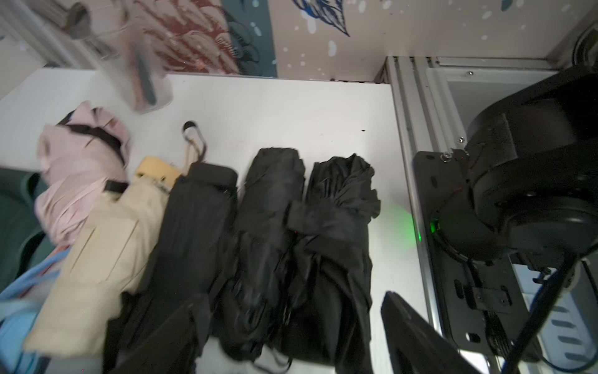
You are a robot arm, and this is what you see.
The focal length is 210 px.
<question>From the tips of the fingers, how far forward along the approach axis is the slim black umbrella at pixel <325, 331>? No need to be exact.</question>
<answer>0.02 metres.</answer>
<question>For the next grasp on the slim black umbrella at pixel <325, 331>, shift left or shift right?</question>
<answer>Right.</answer>
